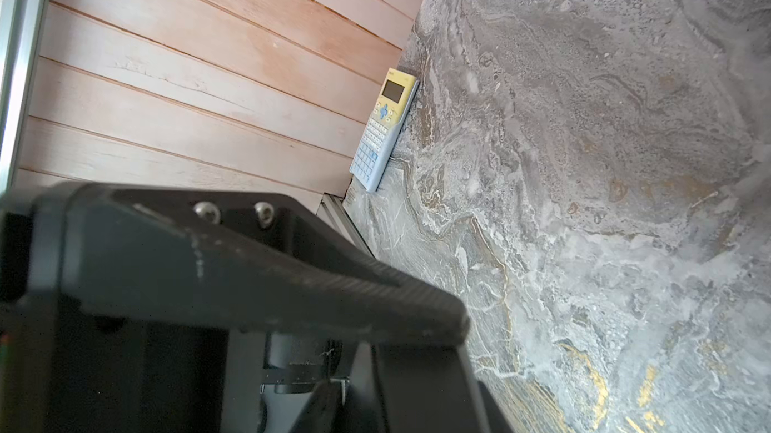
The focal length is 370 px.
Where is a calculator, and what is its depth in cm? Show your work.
Pixel: (400, 85)
Edge pixels: (360, 182), (405, 73)
Size in the image = √((405 - 360)² + (182 - 73)²) = 118 px
Real size ≈ 15.8 cm
Depth = focal length × real size / size in the image = 370 × 15.8 / 118 = 49.5 cm
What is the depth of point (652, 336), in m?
0.223
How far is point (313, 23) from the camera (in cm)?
56.6
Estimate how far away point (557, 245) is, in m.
0.286
